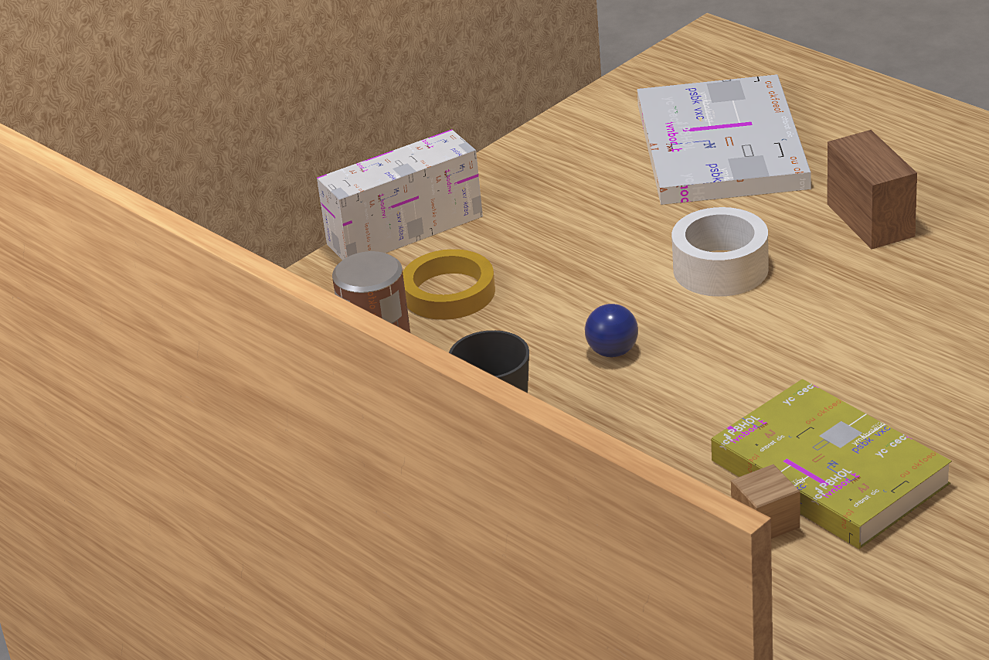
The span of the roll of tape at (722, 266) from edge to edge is 10 cm.
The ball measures 5 cm across.
